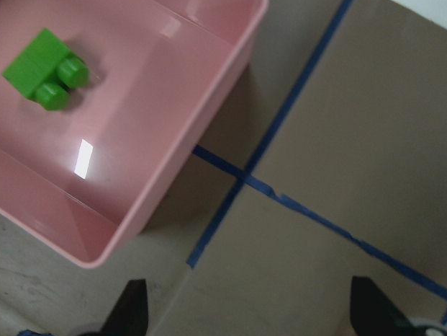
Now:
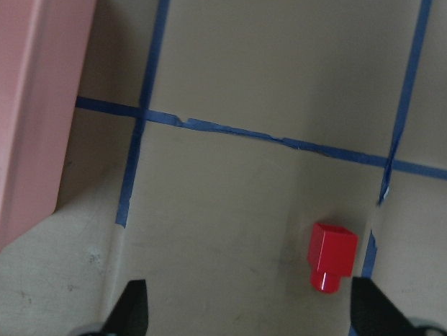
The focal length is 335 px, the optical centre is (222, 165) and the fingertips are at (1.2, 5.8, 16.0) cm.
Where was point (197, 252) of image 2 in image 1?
[247, 317]
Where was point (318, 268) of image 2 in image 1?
out of view
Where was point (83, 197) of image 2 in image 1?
[167, 229]
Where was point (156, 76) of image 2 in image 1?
[267, 149]
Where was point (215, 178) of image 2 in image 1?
[287, 255]
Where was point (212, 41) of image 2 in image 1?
[324, 135]
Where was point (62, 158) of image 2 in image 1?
[165, 190]
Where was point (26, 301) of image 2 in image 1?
[83, 302]
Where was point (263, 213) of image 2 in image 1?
[321, 303]
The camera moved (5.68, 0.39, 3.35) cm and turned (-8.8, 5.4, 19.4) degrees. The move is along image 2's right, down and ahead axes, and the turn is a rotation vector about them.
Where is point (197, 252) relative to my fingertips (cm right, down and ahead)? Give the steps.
Same point in image 1: (247, 317)
Lens distortion: small
Without the rotation = (247, 317) rotated by (8.8, -5.4, -19.4) degrees = (253, 248)
Disparity in x = 253 - 197 = 56 px
Pixels from centre = 253 - 222 = 31 px
Depth = (focal length * move right - pixels from centre * move ahead) / disparity = (335 * 5.68 - 31 * 3.35) / 56 = (1902.8 - 103.85) / 56 = 1798.95 / 56 = 32.1 cm
Right of the camera = (x - centre x) * depth / focal length = (197 - 222) * 32.1 / 335 = -2.4 cm
Down from the camera = (y - centre y) * depth / focal length = (252 - 165) * 32.1 / 335 = 8.3 cm
From the fingertips = (right, down, depth) - fingertips = (-2.4, 8.3, 32.1) - (1.2, 5.8, 16.0) = (-3.6, 2.5, 16.1) cm
Between the fingers? no
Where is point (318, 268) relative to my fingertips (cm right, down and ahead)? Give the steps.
Same point in image 1: out of view, so can't triangulate
Estimated depth ~ 28.3 cm
Right of the camera = (x - centre x) * depth / focal length = (318 - 222) * 28.3 / 335 = 8.1 cm
Down from the camera = (y - centre y) * depth / focal length = (268 - 165) * 28.3 / 335 = 8.7 cm
From the fingertips = (right, down, depth) - fingertips = (8.1, 8.7, 28.3) - (1.2, 5.8, 16.0) = (6.9, 2.9, 12.3) cm
Between the fingers? no
